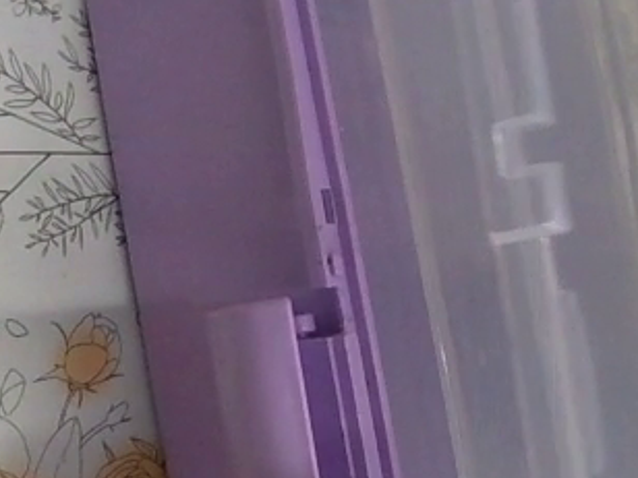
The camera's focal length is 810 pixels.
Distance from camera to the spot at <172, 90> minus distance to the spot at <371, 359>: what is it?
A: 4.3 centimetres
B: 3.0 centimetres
B
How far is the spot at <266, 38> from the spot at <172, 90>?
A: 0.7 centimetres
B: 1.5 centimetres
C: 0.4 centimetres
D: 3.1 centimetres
D
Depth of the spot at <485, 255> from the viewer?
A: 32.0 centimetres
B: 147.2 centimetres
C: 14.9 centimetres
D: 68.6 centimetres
C
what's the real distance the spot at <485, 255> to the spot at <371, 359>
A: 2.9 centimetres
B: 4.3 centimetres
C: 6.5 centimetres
A
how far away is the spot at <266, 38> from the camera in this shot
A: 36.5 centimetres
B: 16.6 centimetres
B
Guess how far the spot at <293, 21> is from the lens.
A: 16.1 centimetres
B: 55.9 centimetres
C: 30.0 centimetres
A
